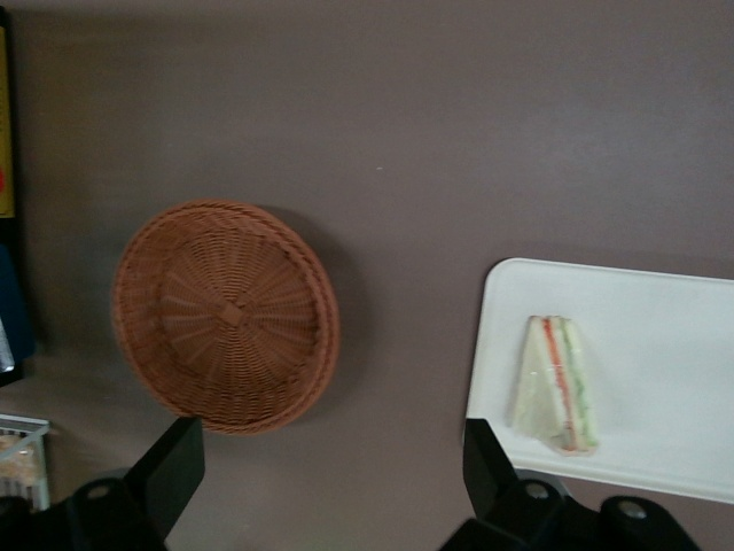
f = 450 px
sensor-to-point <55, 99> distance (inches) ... 22.2
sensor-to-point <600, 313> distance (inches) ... 19.9
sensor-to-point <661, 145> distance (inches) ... 18.2
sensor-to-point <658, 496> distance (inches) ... 21.2
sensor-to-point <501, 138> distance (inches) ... 19.2
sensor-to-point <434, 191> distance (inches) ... 20.1
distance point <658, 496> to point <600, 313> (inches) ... 9.6
